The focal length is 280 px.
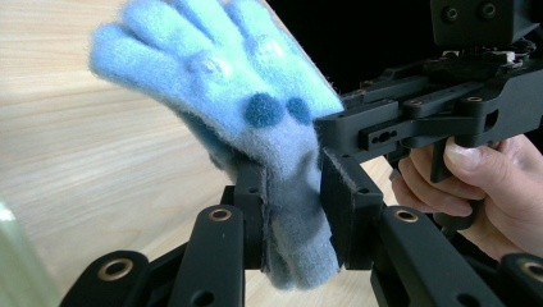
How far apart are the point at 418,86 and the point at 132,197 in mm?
223

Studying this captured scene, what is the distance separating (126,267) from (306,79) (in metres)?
0.08

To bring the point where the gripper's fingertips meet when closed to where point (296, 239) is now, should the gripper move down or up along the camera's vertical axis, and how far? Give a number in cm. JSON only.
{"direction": "down", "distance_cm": 3.1}

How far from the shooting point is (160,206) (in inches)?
9.36

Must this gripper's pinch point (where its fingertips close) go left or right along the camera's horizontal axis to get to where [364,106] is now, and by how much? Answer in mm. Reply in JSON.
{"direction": "right", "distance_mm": 32}

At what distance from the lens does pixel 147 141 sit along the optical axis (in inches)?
10.27

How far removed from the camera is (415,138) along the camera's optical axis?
0.432 feet

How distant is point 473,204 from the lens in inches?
7.39

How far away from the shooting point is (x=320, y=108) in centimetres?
11.1

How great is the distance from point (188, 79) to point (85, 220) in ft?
0.56

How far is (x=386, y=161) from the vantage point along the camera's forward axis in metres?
0.54

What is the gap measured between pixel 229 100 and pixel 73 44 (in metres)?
0.26

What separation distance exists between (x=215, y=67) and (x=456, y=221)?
0.20 meters

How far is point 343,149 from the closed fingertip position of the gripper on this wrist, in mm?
25

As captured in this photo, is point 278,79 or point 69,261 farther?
point 69,261

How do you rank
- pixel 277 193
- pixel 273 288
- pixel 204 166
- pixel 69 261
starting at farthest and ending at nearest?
pixel 204 166 > pixel 273 288 > pixel 69 261 > pixel 277 193

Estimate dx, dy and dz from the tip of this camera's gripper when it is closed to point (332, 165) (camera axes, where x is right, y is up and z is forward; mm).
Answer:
(9, 3, -24)

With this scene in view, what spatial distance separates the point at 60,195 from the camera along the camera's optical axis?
199 millimetres

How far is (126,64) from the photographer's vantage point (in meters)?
0.09

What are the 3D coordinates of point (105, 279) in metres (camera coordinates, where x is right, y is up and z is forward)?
(-0.032, -0.025, 0.053)

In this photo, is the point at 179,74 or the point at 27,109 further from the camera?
the point at 27,109

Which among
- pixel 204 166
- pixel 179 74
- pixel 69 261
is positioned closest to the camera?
pixel 179 74

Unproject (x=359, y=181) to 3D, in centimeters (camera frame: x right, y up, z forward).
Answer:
(2.5, -0.8, 7.7)

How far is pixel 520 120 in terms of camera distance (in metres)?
0.14

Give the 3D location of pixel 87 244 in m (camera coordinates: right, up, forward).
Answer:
(-0.129, -0.065, 0.194)

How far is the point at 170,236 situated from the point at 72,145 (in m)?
0.11
